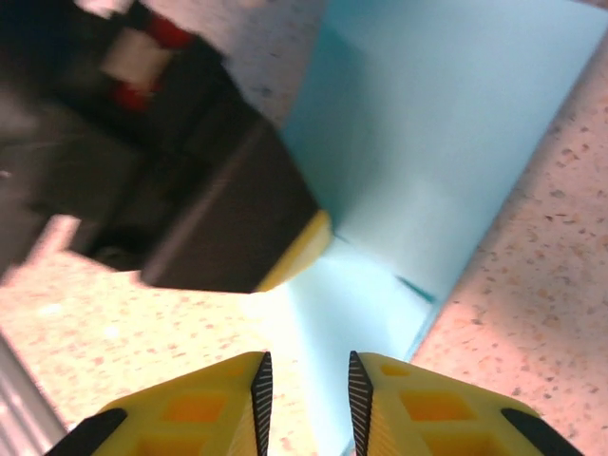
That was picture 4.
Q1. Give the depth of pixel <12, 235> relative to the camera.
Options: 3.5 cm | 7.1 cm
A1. 7.1 cm

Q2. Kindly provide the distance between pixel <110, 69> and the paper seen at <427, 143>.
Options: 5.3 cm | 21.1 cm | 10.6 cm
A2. 10.6 cm

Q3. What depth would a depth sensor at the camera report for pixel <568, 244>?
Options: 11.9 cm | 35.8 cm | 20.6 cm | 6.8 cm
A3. 11.9 cm

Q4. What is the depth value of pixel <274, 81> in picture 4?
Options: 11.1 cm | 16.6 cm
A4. 16.6 cm

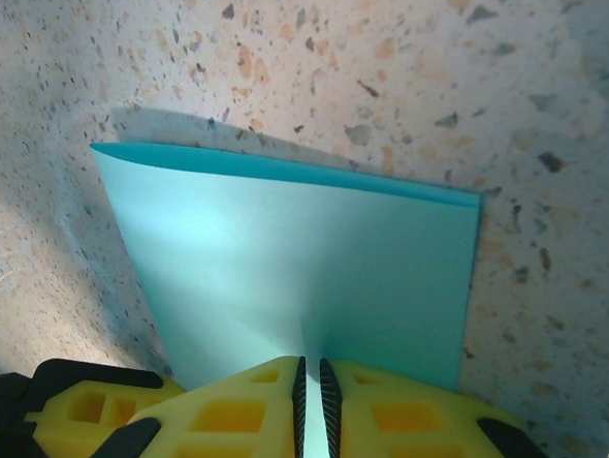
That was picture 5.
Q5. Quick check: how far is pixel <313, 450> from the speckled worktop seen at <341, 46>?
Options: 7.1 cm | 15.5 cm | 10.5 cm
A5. 10.5 cm

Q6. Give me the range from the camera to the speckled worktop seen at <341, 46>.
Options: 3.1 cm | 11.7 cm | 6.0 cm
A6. 6.0 cm

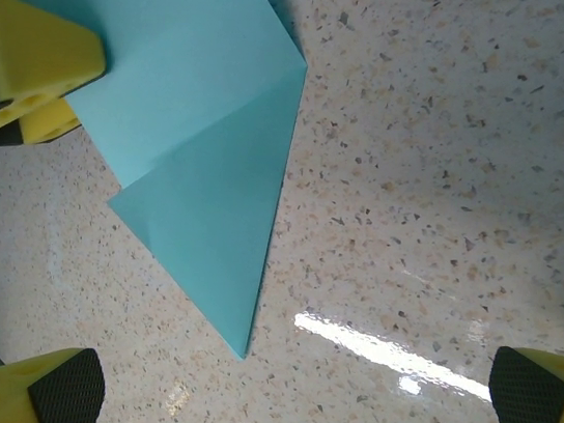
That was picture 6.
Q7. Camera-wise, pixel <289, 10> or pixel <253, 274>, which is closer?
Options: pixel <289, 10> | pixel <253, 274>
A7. pixel <289, 10>

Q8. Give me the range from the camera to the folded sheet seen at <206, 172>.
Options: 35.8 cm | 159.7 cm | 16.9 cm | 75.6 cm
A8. 16.9 cm

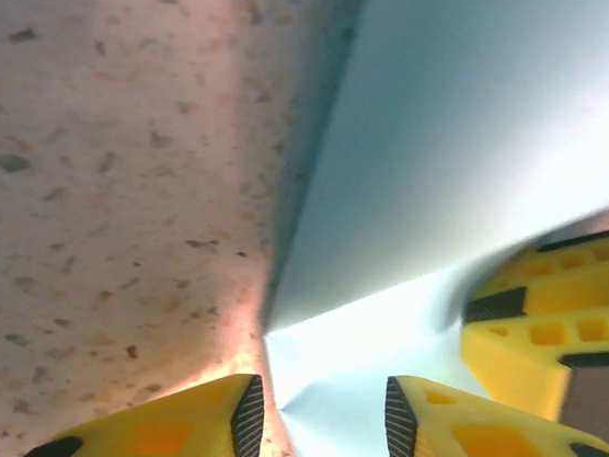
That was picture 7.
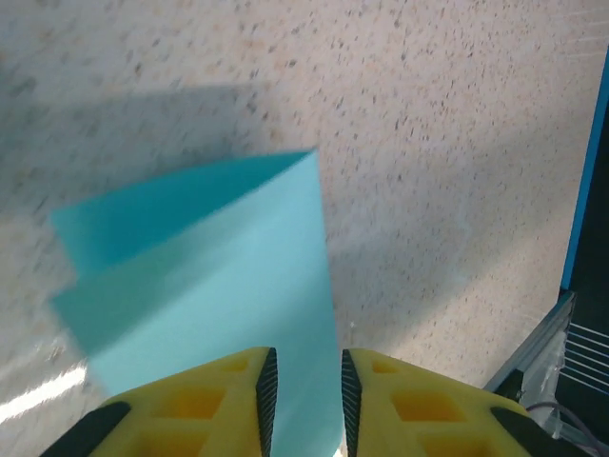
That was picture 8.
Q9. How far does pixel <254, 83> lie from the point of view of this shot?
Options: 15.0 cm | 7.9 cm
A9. 15.0 cm

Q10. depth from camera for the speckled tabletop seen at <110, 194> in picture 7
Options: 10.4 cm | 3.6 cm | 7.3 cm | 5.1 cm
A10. 7.3 cm

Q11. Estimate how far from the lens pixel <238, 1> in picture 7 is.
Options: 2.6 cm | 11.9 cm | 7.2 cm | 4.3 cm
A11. 7.2 cm

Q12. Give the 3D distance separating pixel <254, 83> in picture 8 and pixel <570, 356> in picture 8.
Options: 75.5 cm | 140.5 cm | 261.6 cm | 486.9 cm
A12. 75.5 cm

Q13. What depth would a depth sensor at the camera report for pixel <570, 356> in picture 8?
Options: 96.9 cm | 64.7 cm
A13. 64.7 cm

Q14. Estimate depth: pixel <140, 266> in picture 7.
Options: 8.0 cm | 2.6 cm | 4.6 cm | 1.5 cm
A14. 8.0 cm

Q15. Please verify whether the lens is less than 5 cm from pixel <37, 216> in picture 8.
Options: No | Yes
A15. No

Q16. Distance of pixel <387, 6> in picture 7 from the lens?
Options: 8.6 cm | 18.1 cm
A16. 8.6 cm

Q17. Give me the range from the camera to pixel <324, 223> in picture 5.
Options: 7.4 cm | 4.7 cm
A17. 7.4 cm

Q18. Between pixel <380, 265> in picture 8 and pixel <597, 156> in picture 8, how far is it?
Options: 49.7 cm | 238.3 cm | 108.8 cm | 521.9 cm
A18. 49.7 cm

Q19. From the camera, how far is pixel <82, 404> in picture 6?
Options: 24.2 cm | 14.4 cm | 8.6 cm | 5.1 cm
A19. 8.6 cm

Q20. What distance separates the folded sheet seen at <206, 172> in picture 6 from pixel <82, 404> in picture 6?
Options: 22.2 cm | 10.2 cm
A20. 10.2 cm

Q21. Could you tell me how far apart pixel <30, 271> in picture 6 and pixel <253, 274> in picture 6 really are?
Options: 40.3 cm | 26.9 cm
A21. 26.9 cm

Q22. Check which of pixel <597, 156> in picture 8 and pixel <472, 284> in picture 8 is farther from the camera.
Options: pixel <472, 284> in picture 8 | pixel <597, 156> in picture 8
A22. pixel <597, 156> in picture 8

